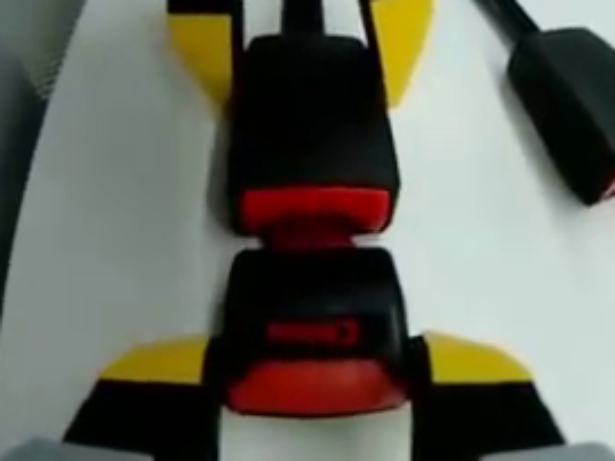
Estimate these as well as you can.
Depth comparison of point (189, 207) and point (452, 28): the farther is point (452, 28).
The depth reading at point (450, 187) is 0.170 m.
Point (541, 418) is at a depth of 0.076 m.
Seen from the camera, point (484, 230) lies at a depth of 0.164 m.
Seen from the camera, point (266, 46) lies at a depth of 0.161 m.
